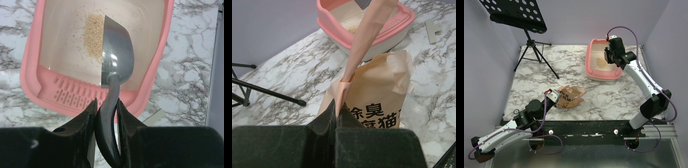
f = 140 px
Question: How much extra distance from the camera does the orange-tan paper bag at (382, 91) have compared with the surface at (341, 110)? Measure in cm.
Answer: About 5.0 centimetres.

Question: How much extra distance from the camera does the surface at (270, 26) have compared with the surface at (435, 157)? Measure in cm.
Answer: About 30.8 centimetres.

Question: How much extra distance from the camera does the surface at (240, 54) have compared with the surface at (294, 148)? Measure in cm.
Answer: About 55.7 centimetres.

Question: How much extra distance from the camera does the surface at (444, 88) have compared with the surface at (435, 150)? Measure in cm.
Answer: About 7.6 centimetres.

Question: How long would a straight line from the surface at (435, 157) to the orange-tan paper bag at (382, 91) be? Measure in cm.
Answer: About 24.1 centimetres.

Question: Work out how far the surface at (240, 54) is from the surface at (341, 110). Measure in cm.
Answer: About 67.5 centimetres.

